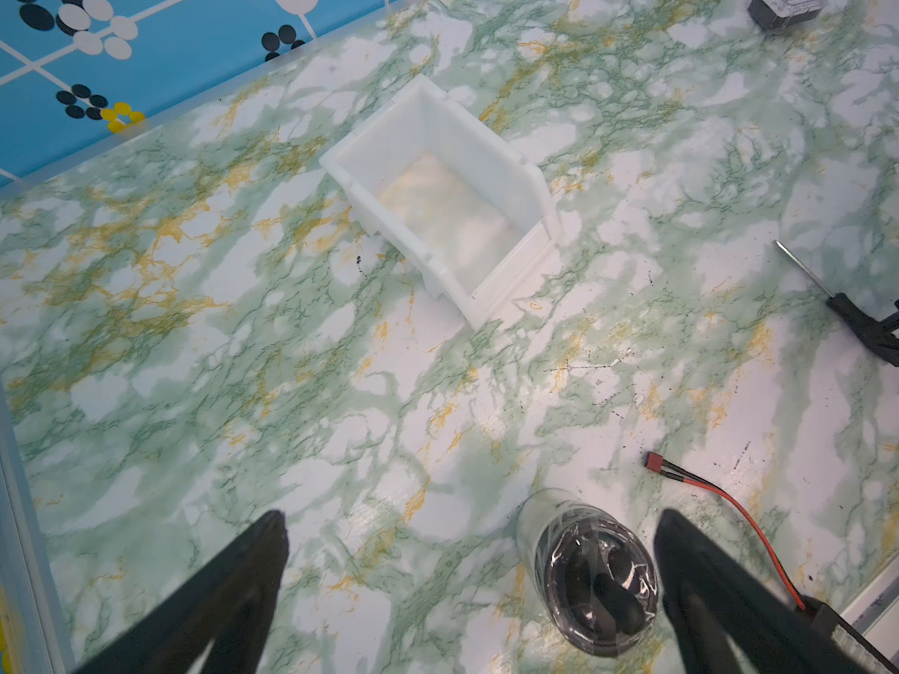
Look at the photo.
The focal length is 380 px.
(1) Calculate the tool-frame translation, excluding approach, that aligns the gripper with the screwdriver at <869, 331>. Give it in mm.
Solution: 363 millimeters to the right, 77 millimeters down
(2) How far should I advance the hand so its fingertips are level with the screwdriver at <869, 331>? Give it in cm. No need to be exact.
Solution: roughly 23 centimeters
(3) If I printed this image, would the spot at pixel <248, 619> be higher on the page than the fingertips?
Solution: no
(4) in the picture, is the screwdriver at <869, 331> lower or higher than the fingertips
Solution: higher
